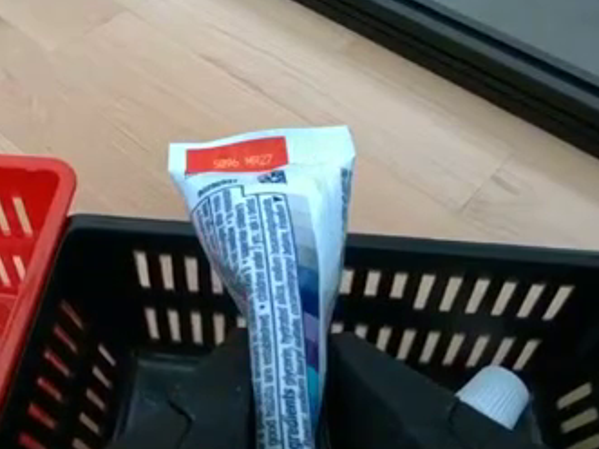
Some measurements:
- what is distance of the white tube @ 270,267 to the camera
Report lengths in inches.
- roughly 3.6 inches
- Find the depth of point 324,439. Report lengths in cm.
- roughly 8.9 centimeters
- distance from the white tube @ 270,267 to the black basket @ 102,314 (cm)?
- roughly 8.8 centimeters
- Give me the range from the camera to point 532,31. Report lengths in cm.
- roughly 186.1 centimeters
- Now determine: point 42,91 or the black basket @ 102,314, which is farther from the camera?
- point 42,91
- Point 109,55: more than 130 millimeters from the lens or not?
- yes
